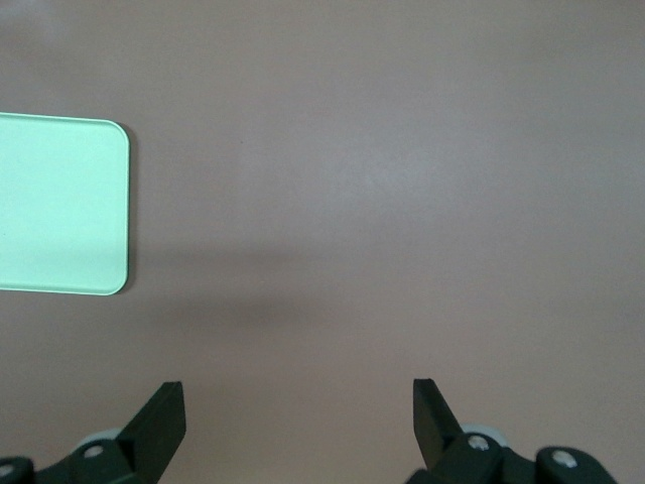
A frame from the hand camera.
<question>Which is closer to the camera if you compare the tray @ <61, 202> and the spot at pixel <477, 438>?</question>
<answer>The spot at pixel <477, 438>.</answer>
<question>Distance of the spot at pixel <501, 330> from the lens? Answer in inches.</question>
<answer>About 25 in.</answer>
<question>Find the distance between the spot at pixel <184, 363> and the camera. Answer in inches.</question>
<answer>About 24 in.</answer>
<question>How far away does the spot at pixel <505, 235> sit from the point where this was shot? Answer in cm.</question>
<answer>About 61 cm.</answer>
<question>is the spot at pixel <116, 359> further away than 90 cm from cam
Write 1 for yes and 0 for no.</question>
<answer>0</answer>
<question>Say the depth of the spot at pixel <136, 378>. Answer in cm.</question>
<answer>About 62 cm.</answer>
